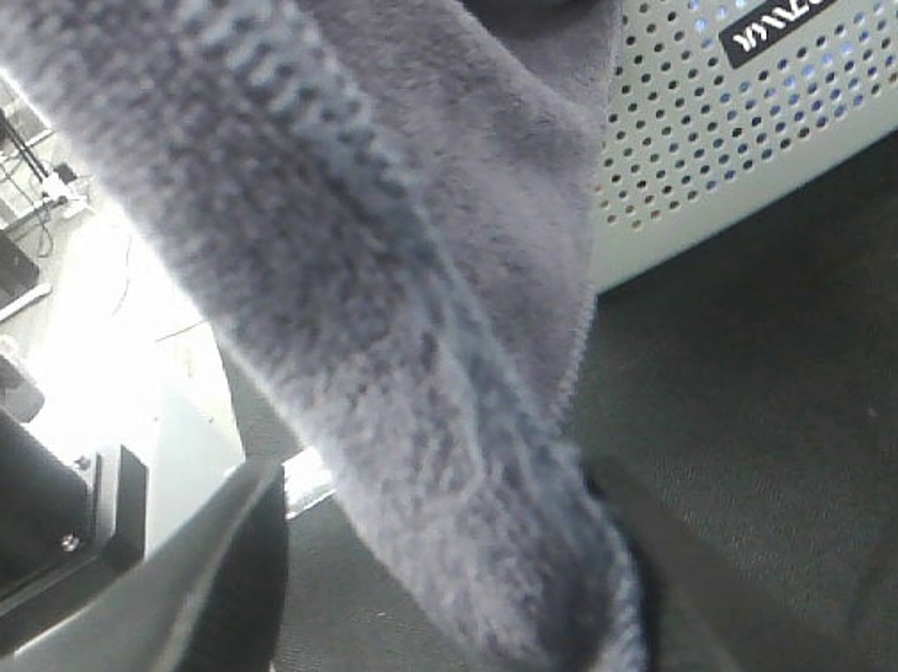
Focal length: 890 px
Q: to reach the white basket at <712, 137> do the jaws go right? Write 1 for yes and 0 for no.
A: 1
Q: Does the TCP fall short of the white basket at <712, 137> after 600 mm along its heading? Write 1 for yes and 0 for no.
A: 0
